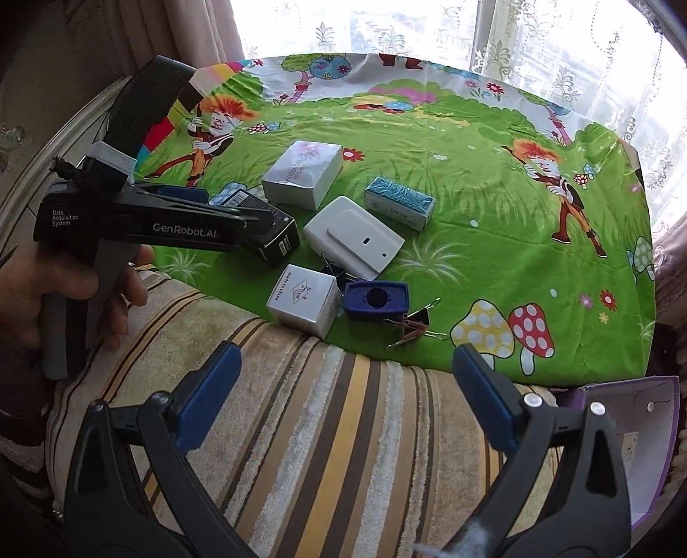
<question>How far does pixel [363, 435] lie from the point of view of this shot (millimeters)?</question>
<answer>about 119 millimeters</answer>
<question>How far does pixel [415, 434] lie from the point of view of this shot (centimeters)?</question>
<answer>about 12.0 centimeters</answer>
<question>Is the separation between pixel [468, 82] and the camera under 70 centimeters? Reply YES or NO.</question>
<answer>YES</answer>
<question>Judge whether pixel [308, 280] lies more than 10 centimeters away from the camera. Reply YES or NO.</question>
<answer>YES</answer>
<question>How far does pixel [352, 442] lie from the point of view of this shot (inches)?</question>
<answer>about 4.5 inches</answer>
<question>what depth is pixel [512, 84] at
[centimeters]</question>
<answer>about 43.5 centimeters</answer>
